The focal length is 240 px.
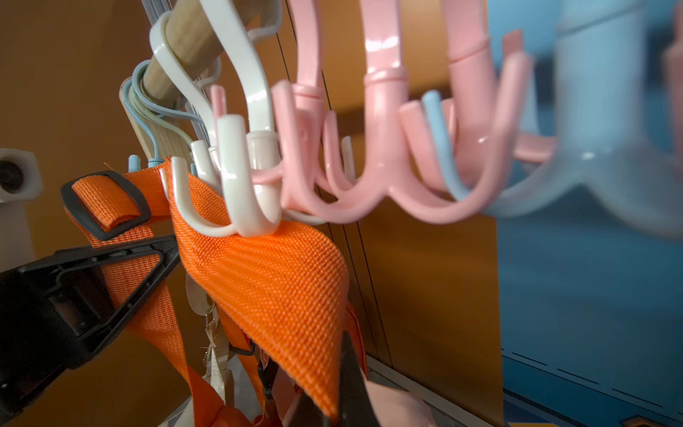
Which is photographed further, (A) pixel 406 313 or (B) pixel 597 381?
(A) pixel 406 313

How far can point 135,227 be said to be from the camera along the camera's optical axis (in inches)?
6.90

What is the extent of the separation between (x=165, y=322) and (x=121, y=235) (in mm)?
67

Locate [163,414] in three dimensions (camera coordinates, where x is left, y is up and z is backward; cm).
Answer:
(41.7, -46.9, -58.4)

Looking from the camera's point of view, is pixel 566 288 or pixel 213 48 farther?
pixel 566 288

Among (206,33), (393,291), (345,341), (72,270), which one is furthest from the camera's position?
(393,291)

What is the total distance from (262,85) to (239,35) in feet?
0.065

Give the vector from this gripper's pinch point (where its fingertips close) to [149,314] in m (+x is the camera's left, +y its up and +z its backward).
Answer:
(0.136, -0.022, -0.080)

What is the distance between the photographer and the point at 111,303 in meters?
0.169

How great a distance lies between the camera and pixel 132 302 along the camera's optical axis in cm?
16.4

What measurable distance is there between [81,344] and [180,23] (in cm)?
18.5

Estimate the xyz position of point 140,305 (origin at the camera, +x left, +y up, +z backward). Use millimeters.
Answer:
(134, -63, -165)

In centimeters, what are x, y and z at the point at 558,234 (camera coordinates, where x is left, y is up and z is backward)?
(-22.6, -2.4, -24.0)

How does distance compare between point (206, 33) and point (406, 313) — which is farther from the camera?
point (406, 313)

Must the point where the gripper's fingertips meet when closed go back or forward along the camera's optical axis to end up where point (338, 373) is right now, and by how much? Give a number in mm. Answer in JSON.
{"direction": "back", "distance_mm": 28}

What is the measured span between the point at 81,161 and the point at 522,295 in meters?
0.764

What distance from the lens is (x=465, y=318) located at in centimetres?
35.1

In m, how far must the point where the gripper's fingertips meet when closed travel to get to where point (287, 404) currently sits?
0.338

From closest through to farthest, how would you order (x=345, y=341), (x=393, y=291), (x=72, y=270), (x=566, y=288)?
(x=345, y=341), (x=72, y=270), (x=566, y=288), (x=393, y=291)

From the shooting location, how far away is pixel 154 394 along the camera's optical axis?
0.572 metres

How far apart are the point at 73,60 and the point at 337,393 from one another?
0.701m

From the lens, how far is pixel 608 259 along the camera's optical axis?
0.224 metres

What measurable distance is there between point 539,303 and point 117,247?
410 mm

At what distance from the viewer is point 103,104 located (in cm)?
48.6

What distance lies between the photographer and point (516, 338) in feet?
1.029

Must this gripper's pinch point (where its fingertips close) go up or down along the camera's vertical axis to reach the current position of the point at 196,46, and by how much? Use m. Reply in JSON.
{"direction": "up", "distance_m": 0.137}

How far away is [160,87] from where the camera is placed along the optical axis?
0.649 ft
